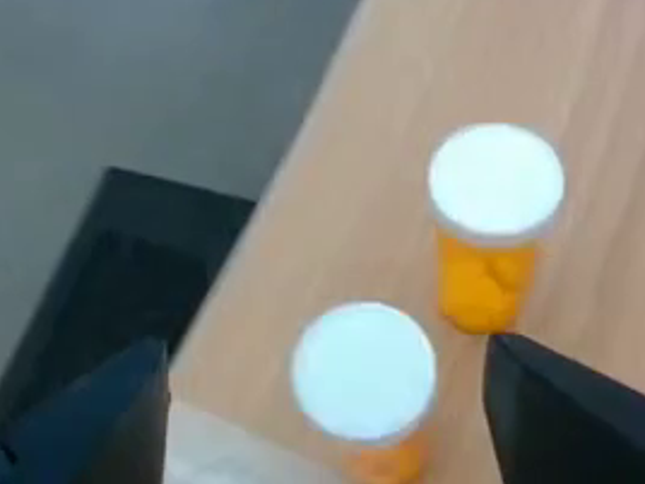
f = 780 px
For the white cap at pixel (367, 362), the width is 26 mm.
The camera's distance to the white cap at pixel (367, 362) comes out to 143 mm.
